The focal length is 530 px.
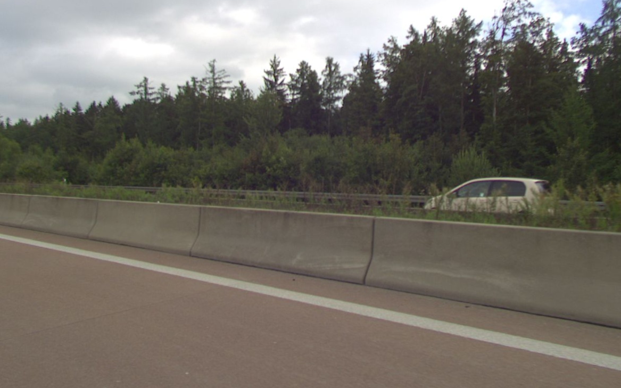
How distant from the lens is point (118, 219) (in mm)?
10743

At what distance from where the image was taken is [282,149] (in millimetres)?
54683

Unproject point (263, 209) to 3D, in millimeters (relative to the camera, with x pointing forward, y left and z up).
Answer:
(9237, 823, -256)

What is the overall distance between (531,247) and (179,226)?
603cm

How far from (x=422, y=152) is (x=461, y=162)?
35.4 feet

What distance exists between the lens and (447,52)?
72932mm

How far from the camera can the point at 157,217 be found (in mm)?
9821

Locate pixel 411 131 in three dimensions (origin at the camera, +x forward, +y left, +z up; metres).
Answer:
(73.62, -13.93, 8.53)

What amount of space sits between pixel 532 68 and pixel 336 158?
3278 centimetres

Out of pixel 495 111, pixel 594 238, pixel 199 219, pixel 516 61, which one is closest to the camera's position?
pixel 594 238

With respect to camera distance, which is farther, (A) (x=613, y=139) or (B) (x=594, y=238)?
(A) (x=613, y=139)

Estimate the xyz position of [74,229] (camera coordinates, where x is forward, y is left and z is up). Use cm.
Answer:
(1169, 521, -75)

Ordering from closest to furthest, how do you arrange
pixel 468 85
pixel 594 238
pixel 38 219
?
pixel 594 238 < pixel 38 219 < pixel 468 85

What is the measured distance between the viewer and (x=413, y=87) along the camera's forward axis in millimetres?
72261

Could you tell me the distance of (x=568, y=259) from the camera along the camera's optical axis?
5304 mm

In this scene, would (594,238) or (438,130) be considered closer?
(594,238)

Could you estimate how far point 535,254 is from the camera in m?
5.48

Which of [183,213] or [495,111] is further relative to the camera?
[495,111]

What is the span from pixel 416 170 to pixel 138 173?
40585 mm

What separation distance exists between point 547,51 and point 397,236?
69421 mm

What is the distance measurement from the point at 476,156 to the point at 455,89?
2507 cm

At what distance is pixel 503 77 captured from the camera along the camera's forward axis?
65343 millimetres

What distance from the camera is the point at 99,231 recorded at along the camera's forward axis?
36.0 feet
